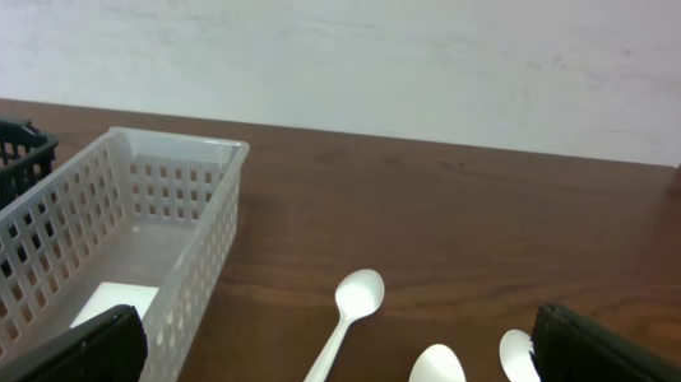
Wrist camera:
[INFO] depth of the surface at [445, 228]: 17.3 in.
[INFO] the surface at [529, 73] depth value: 22.7 in.
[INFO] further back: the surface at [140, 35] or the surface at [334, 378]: The surface at [140, 35].
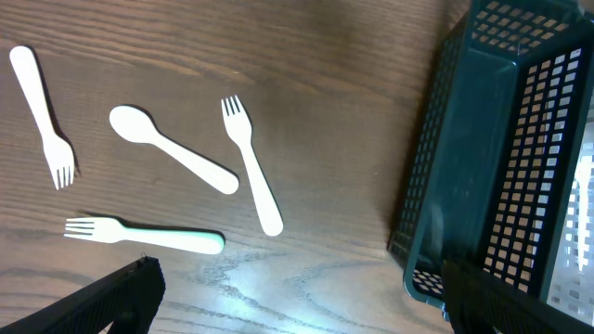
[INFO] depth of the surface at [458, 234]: 13.5 in.
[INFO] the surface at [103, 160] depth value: 12.7 in.
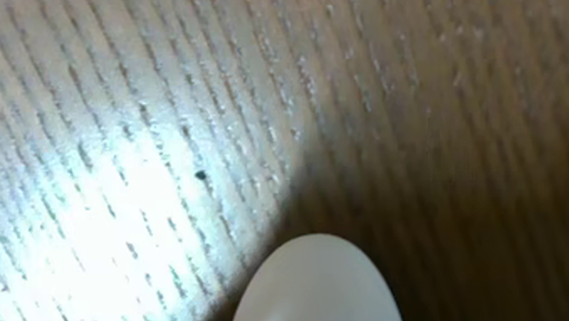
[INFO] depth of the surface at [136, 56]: 3.5 in.
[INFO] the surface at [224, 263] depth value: 3.7 in.
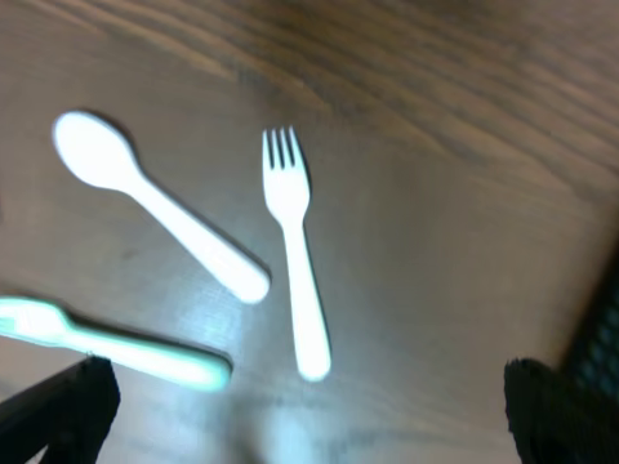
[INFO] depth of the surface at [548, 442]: 3.2 in.
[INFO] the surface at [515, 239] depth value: 10.6 in.
